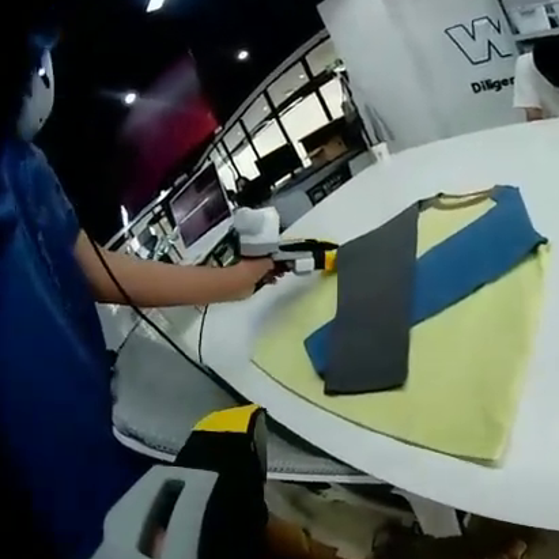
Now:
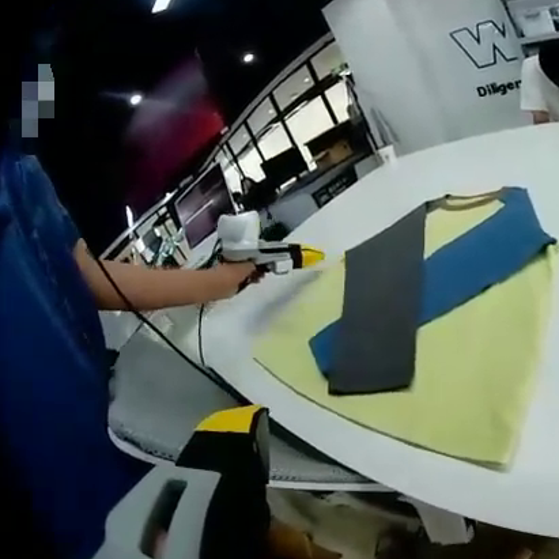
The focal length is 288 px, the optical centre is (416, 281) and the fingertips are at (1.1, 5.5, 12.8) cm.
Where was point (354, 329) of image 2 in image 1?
[348, 329]
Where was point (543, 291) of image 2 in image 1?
[534, 290]
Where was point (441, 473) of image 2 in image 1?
[437, 471]
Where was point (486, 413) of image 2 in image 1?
[478, 411]
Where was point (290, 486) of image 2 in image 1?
[284, 477]
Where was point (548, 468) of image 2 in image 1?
[541, 465]
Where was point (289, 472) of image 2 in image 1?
[283, 464]
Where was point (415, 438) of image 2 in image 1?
[410, 436]
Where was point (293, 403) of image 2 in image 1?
[290, 403]
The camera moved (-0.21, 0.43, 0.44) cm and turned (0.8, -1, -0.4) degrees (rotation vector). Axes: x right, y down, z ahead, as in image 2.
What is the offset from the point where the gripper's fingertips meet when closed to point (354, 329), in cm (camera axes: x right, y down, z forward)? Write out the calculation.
Match in image 1: (348, 329)
Lens distortion: small
Without the rotation = (348, 329) rotated by (-0.8, 1, 0.4) degrees = (353, 332)
Disparity in y = 332 - 329 = 3 px, too small to triangulate
Estimated depth ~ 33.3 cm
Right of the camera ~ -7.5 cm
Down from the camera ~ 5.8 cm
From the fingertips = (right, down, depth) - fingertips = (-7.5, 5.8, 33.3) - (1.1, 5.5, 12.8) = (-8.6, 0.3, 20.5) cm
Would the fingertips close on that exact spot? no
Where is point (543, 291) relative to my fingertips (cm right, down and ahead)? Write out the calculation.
Match in image 1: (534, 290)
Lens distortion: small
Without the rotation = (534, 290) rotated by (-0.8, 1, 0.4) degrees = (540, 295)
Disparity in y = 295 - 291 = 4 px, too small to triangulate
Estimated depth ~ 26.6 cm
Right of the camera ~ 12.5 cm
Down from the camera ~ 1.1 cm
From the fingertips = (right, down, depth) - fingertips = (12.5, 1.1, 26.6) - (1.1, 5.5, 12.8) = (11.4, -4.4, 13.8) cm
Would the fingertips close on that exact spot? no
